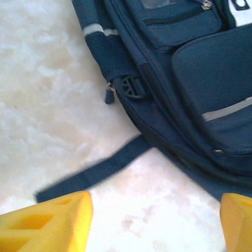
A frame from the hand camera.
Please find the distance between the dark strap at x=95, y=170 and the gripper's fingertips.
about 7.0 in
